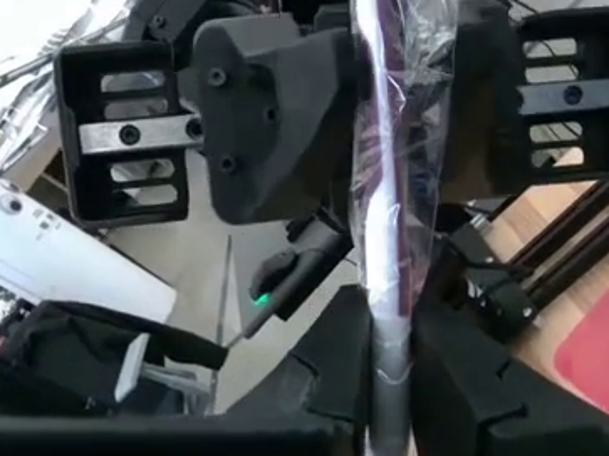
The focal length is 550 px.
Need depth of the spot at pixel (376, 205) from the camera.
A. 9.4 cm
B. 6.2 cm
A
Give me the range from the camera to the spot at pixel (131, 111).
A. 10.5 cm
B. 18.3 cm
B
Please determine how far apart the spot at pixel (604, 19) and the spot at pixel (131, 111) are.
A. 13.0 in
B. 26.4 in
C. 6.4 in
C
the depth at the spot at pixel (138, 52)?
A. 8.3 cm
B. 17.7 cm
B
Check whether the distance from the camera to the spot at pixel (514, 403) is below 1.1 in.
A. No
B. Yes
A
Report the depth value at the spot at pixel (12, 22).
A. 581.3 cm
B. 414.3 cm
B
